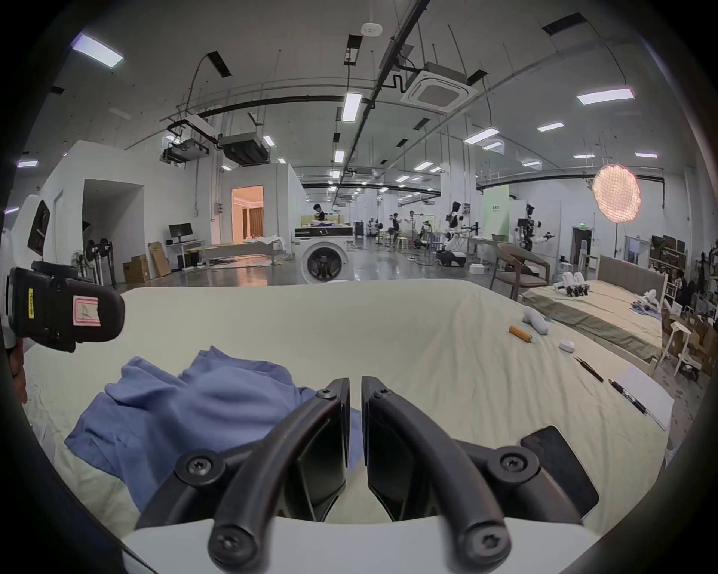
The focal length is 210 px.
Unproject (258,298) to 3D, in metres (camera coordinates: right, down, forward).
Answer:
(-0.386, 0.042, 0.754)

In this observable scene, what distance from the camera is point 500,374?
33.0 centimetres

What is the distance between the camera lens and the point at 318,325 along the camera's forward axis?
549mm

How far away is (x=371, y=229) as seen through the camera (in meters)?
7.821

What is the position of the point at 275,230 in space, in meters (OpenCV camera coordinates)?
(-2.727, -1.870, 6.416)

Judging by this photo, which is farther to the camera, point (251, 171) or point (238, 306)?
point (251, 171)

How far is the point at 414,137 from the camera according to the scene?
7.670 metres

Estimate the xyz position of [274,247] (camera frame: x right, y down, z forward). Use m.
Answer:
(-0.854, -0.397, 2.005)

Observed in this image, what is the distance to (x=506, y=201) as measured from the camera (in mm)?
4059

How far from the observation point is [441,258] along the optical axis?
15.505ft

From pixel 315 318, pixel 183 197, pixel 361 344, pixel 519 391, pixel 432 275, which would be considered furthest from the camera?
pixel 183 197

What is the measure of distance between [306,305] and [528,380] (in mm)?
652

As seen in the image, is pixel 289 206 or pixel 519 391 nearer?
pixel 519 391

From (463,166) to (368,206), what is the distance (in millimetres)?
3809

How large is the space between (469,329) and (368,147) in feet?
31.680

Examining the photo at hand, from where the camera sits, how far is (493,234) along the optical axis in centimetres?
458.2

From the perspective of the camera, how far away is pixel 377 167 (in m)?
7.948

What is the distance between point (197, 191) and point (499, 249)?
7549 millimetres

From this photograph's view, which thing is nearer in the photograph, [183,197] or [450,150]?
[183,197]

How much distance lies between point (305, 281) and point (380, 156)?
332.63 inches

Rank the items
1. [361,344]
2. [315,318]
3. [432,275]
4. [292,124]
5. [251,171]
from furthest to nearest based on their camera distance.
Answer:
[292,124] > [251,171] > [432,275] > [315,318] > [361,344]

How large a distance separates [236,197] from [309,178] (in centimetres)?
341.6

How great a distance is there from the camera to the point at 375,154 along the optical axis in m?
8.104
